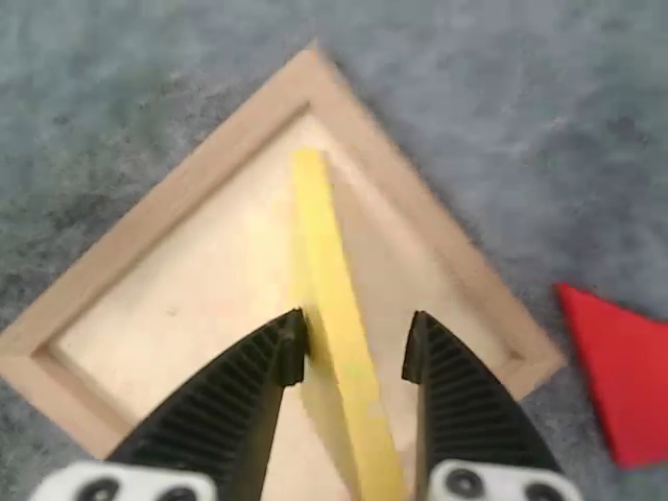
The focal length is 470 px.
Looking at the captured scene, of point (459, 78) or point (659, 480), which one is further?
point (659, 480)

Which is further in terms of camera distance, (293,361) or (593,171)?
(593,171)

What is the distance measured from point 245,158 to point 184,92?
25mm

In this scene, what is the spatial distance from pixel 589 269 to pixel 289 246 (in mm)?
97

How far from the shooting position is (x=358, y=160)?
0.458 ft

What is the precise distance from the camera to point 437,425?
0.285ft

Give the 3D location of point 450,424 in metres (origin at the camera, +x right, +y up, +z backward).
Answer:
(0.022, -0.033, -0.087)

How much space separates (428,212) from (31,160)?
117 mm

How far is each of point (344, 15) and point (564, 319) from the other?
0.12 m

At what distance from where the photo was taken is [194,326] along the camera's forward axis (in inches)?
5.73

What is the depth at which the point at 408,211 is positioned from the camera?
0.461ft

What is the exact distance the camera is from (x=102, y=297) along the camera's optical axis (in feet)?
0.48

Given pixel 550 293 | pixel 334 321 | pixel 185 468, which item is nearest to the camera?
pixel 185 468

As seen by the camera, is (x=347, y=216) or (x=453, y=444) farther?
(x=347, y=216)

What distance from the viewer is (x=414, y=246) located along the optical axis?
0.473 ft

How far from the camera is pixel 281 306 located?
14.6 centimetres

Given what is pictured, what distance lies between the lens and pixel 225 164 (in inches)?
5.36

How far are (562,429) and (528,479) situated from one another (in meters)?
0.10

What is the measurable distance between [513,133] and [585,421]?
0.326 ft

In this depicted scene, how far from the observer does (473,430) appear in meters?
0.09

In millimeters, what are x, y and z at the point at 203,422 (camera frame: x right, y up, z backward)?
(-23, -32, -87)

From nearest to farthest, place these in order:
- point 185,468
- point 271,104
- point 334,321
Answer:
point 185,468, point 334,321, point 271,104

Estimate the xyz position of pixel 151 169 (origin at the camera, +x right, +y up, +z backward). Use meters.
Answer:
(-0.052, 0.022, -0.140)
